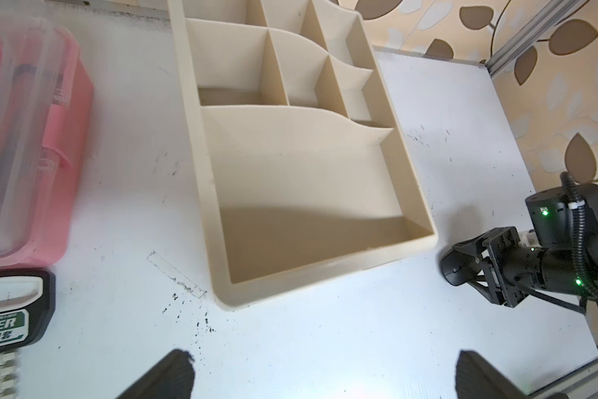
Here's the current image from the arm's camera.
Input: how far r the fingers from the beige organizer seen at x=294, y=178
A) 7.2 centimetres
B) 12.6 centimetres
Output: B
